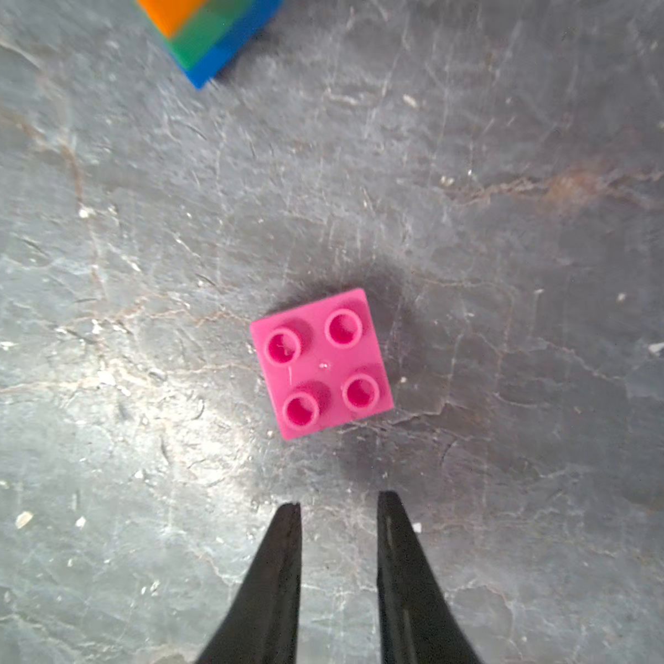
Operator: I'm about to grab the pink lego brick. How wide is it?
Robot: 3.1 centimeters
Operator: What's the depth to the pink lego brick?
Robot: 9.8 centimeters
